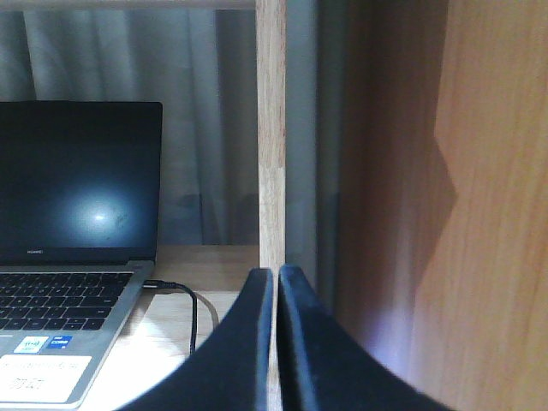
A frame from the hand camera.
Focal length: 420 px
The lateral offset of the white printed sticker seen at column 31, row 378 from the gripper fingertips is 0.199 m to the left.
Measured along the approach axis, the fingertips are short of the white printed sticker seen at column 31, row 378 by 0.169 m.
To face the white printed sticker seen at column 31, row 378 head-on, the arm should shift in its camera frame down.
